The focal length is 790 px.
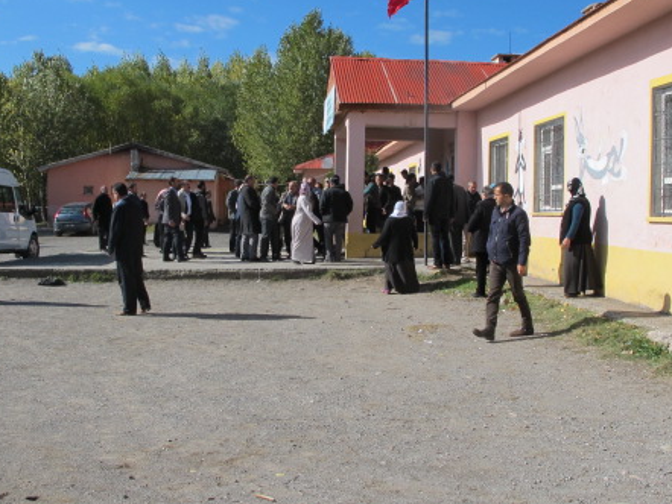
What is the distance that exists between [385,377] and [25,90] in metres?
50.8

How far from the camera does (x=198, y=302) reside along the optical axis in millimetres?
12037

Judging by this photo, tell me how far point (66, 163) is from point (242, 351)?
3985cm

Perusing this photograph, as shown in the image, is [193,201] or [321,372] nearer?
[321,372]

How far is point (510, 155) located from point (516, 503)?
11.7 meters

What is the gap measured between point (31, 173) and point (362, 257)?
128 ft

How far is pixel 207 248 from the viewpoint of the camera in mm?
21919

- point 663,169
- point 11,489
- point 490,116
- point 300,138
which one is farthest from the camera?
point 300,138

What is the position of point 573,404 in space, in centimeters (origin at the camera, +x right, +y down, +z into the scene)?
(181, 116, 609)

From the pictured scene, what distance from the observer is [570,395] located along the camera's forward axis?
6.37 meters

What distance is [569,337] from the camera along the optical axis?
8626 millimetres

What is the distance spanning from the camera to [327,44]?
4724 centimetres

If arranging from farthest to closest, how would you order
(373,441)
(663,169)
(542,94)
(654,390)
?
1. (542,94)
2. (663,169)
3. (654,390)
4. (373,441)

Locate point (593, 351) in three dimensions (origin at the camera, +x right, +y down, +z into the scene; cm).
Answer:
(256, 99, 794)

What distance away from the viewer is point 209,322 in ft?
32.9

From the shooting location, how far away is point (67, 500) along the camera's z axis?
160 inches

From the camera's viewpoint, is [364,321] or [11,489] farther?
[364,321]

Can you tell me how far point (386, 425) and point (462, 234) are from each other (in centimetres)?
1049

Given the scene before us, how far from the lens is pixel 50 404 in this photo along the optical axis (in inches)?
237

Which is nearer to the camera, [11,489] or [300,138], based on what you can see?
[11,489]

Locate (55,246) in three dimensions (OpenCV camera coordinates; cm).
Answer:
(-967, -18, 2718)

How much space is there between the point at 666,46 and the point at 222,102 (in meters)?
58.1

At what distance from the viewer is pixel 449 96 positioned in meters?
17.9
